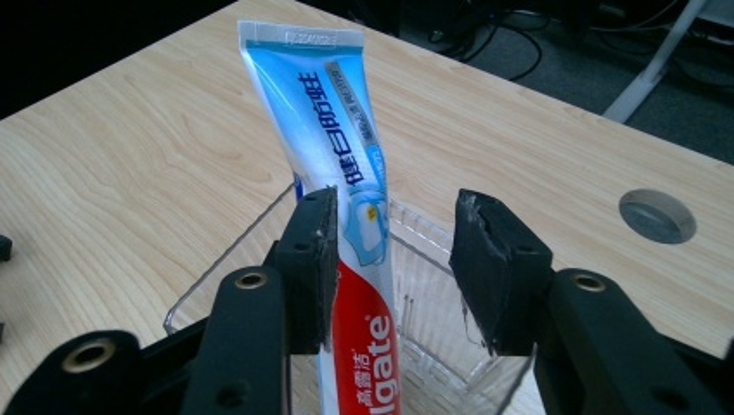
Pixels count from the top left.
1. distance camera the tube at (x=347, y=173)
12.9 centimetres.
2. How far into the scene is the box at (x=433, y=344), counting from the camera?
21.1 centimetres.
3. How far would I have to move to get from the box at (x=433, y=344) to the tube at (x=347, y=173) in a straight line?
12.8 centimetres.
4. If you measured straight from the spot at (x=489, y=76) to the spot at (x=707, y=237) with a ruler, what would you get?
22.5 centimetres.
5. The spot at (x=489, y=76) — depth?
38.0 centimetres.
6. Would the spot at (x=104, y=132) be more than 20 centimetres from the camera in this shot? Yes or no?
Yes.
